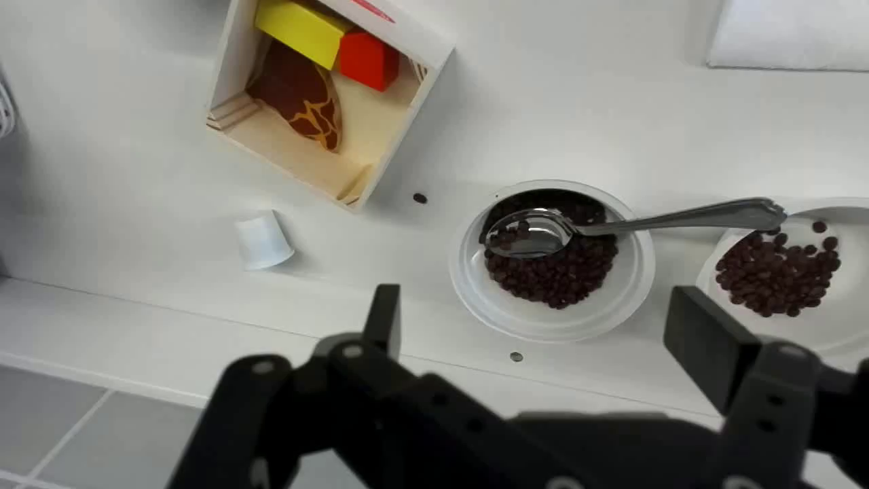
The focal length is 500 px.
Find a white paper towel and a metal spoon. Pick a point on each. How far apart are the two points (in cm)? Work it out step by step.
White paper towel: at (791, 34), depth ≈ 31.3 cm
Metal spoon: at (755, 212), depth ≈ 29.3 cm
Difference in the image plane ≈ 11.9 cm
Depth difference = 31.3 - 29.3 = 2.0 cm
Total distance = √(difference in the image plane² + depth difference²) = √(11.9² + 2.0²) = 12.1 cm
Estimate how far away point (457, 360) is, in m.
0.544
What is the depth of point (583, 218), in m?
0.398
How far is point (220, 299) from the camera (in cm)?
56.3
